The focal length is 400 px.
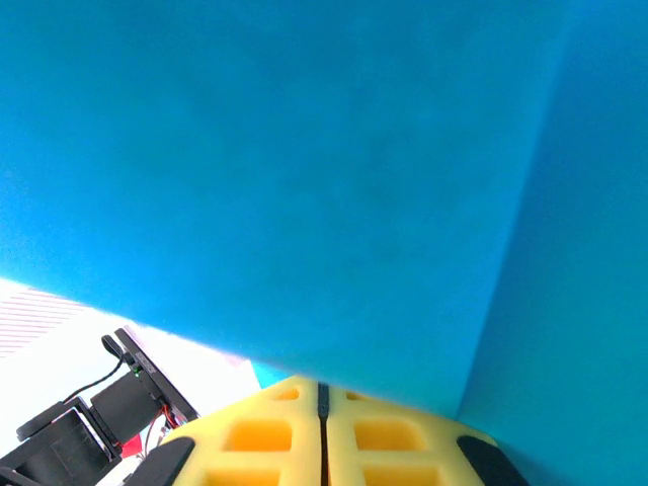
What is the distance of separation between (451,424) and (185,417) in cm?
39.7

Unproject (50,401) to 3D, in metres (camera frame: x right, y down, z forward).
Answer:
(-0.459, 0.267, 0.671)

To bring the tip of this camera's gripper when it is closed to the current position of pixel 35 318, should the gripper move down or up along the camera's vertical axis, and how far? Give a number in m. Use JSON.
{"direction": "down", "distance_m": 0.084}

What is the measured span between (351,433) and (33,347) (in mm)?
756

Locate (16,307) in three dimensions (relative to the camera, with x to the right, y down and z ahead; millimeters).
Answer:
(-469, 97, 611)

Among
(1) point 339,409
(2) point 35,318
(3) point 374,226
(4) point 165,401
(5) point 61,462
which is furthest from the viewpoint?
(2) point 35,318

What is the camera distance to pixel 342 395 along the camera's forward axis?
0.077 m

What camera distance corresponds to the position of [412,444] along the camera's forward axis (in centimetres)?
6.7

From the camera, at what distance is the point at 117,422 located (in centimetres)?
41.0

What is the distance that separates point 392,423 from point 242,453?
1.05 inches

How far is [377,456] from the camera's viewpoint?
0.058m

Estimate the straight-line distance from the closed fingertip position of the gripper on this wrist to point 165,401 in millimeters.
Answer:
404

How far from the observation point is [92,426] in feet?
1.302

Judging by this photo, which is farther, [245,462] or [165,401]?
[165,401]

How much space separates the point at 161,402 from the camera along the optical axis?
0.432 m

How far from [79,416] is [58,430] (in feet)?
0.070

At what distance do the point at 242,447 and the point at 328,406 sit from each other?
17mm

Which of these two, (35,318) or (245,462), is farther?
(35,318)

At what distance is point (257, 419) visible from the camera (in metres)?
0.070

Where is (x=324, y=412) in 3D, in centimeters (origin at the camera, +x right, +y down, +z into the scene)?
(0.1, 3.0, 7.2)

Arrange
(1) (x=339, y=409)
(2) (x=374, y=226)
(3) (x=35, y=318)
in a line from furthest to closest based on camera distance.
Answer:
1. (3) (x=35, y=318)
2. (1) (x=339, y=409)
3. (2) (x=374, y=226)

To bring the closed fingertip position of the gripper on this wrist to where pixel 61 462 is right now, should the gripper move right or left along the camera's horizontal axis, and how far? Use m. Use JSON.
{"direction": "left", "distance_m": 0.239}

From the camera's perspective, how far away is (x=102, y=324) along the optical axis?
71.2 centimetres

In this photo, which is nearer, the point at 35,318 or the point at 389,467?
the point at 389,467

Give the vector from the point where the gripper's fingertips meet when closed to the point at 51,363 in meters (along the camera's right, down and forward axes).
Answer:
(-0.453, 0.166, 0.571)

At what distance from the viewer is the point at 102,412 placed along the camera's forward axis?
410 mm
